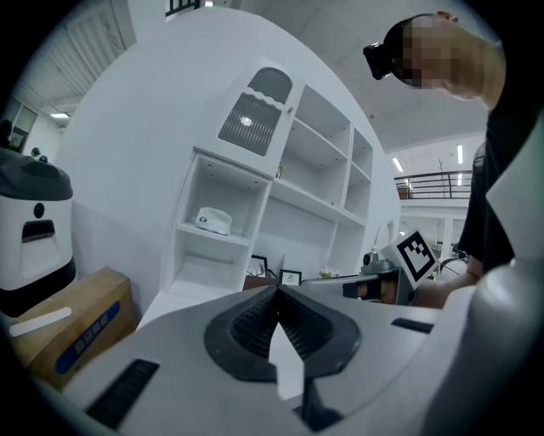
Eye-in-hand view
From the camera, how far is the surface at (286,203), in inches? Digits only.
30.3
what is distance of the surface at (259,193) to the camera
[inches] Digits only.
20.8
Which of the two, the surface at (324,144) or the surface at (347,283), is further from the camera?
surface at (324,144)
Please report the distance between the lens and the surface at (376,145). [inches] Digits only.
48.4
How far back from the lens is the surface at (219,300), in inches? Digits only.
3.0
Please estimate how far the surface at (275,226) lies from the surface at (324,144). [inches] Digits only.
20.7
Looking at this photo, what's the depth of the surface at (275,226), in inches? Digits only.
29.5
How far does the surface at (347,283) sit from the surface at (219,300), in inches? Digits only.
5.6
